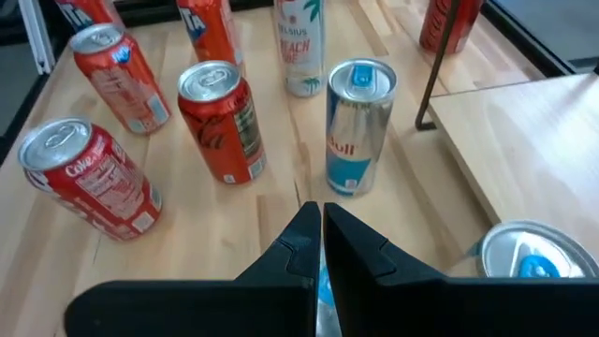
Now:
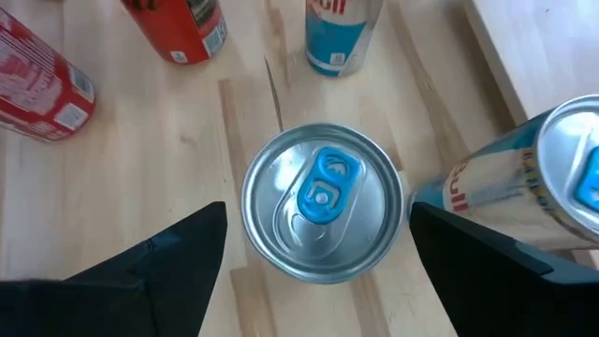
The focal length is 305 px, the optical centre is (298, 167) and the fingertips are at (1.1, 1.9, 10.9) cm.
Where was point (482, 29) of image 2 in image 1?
[462, 161]
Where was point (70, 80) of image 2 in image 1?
[149, 194]
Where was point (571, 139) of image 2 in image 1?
[508, 249]
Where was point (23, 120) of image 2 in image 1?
[112, 223]
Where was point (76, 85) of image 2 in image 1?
[152, 198]
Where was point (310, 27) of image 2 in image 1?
[329, 161]
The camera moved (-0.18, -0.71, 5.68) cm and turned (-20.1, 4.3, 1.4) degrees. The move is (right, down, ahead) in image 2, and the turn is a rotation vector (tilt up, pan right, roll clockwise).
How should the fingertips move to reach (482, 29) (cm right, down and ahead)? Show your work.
Same point in image 1: (462, 161)
Lens distortion: small
Corrected for the turn = (462, 161) rotated by (20.1, -4.3, -1.4) degrees = (443, 47)
Shift in x = 443 - 482 = -39 px
Pixels from centre = 443 - 298 = 145 px
Depth = (focal length * move right - pixels from centre * move ahead) / shift = (305 * (-0.18) - 145 * 5.68) / (-39) = (-54.9 - 823.6) / (-39) = -878.5 / (-39) = 22.5 cm
Right of the camera ≈ 13.8 cm
Down from the camera ≈ -10.4 cm
From the fingertips = (right, down, depth) - fingertips = (13.8, -10.4, 22.5) - (1.1, 1.9, 10.9) = (12.7, -12.3, 11.6) cm
Is that point where the fingertips would close? no
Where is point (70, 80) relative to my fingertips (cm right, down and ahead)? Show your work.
Same point in image 1: (149, 194)
Lens distortion: small
Corrected for the turn = (149, 194) rotated by (20.1, -4.3, -1.4) degrees = (114, 88)
Shift in x = 114 - 70 = 44 px
Pixels from centre = 114 - 298 = -184 px
Depth = (focal length * move right - pixels from centre * move ahead) / shift = (305 * (-0.18) - (-184) * 5.68) / 44 = (-54.9 - (-1045.12)) / 44 = 990.22 / 44 = 22.5 cm
Right of the camera ≈ -17.0 cm
Down from the camera ≈ -6.6 cm
From the fingertips = (right, down, depth) - fingertips = (-17.0, -6.6, 22.5) - (1.1, 1.9, 10.9) = (-18.1, -8.5, 11.6) cm
Is that point where the fingertips would close? no
